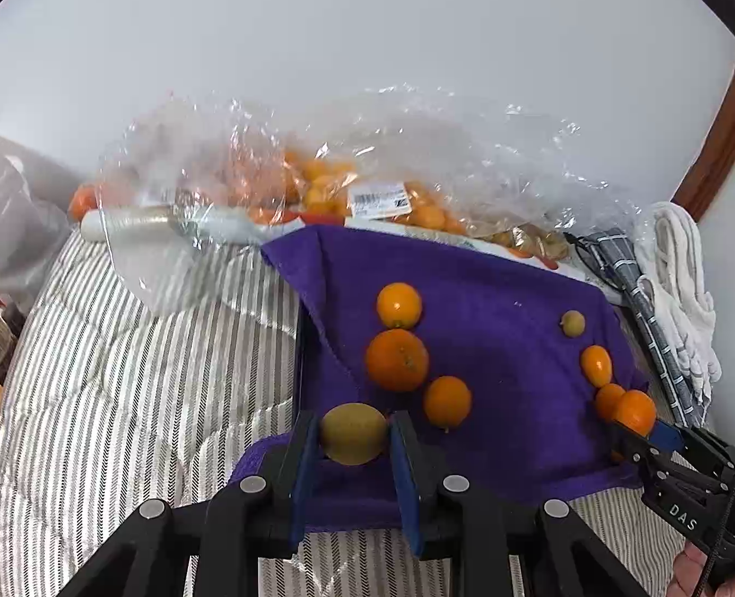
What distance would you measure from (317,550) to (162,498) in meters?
0.09

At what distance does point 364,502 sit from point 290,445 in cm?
7.2

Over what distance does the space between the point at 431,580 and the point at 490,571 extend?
14.6 cm

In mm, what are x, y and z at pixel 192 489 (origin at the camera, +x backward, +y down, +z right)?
(-145, 104, -97)

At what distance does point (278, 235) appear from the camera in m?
0.25

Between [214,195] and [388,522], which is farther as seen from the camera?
[214,195]

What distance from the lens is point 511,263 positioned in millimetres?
293

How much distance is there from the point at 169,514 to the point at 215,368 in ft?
0.49

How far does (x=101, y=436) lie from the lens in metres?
0.14

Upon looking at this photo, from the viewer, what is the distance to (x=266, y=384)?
0.657 feet

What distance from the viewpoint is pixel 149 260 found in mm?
238

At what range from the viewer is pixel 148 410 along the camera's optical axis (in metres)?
0.17

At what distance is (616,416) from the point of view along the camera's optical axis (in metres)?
0.17

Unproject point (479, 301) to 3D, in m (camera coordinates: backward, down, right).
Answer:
(-0.290, 0.002, 0.100)

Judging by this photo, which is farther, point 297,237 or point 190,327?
point 297,237

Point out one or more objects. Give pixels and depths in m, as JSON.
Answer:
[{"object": "purple towel", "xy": [495, 306], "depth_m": 0.293}, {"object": "soft striped bed", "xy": [140, 371], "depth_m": 0.180}, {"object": "greenish-brown fruit", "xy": [354, 432], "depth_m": 0.108}]

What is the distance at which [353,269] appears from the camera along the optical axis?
258 mm

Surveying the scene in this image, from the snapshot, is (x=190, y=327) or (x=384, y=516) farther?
(x=190, y=327)
